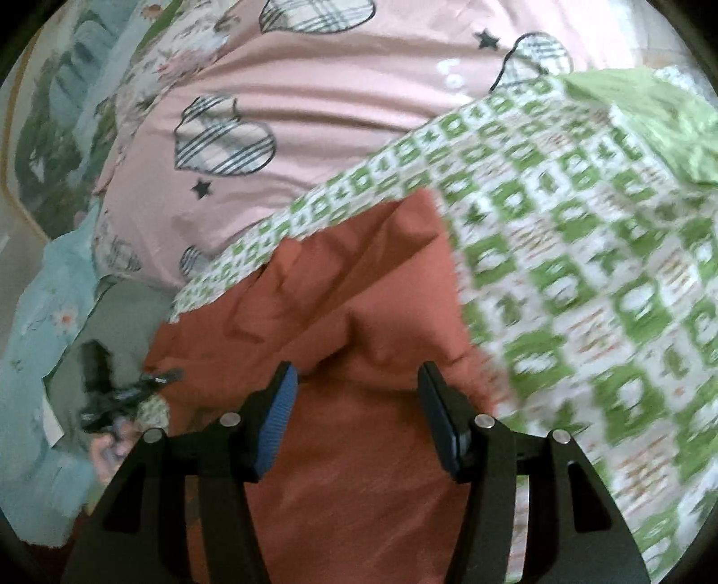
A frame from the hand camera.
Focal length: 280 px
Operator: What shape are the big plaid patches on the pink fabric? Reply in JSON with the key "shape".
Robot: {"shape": "heart"}
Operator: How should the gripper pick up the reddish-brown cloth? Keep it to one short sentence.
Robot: Pinch a raised fold gently between the fingers and lift it slowly.
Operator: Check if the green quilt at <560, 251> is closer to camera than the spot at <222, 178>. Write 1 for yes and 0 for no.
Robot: 1
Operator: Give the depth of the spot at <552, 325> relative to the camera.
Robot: Close to 14.0 cm.
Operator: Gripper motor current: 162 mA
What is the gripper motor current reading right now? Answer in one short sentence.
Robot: The gripper motor current is 162 mA.
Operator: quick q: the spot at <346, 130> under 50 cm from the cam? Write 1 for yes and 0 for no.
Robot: 1
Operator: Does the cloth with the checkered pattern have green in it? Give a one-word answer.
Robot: Yes
